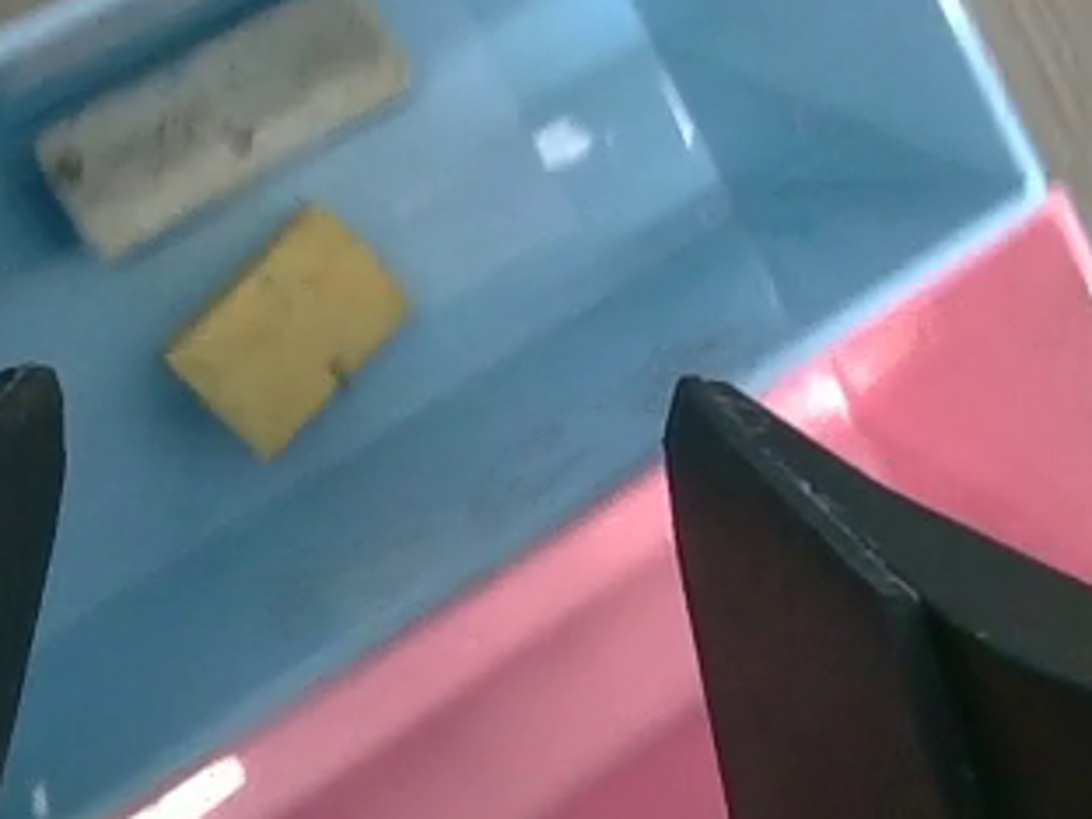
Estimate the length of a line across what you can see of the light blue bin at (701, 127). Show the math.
Actual span: about 7.4 cm
Edge pixels: (58, 3), (371, 645)
Apparent span = sqrt((371 - 58)^2 + (645 - 3)^2) = 714 px
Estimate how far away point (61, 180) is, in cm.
20.4
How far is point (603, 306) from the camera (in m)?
0.23
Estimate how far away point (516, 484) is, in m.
0.17
